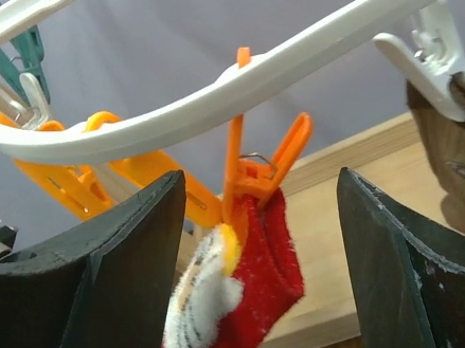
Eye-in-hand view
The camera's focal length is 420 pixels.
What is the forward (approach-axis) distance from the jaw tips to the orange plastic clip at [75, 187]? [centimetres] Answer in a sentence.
It's 2.0 cm.
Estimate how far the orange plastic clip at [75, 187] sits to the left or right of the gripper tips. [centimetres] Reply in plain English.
8.6 cm left to line up with the orange plastic clip at [75, 187].
